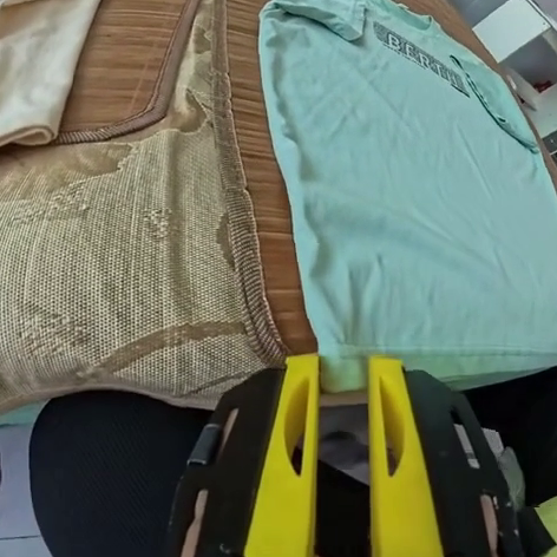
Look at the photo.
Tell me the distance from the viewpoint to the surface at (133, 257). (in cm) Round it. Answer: 21 centimetres
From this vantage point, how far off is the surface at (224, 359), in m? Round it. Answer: 0.22 metres
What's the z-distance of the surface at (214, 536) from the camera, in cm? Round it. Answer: 6 centimetres
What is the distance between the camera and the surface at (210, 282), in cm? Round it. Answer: 23 centimetres
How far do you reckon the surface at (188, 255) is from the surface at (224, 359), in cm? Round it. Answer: 8 centimetres
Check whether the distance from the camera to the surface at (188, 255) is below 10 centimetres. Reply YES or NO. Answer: NO
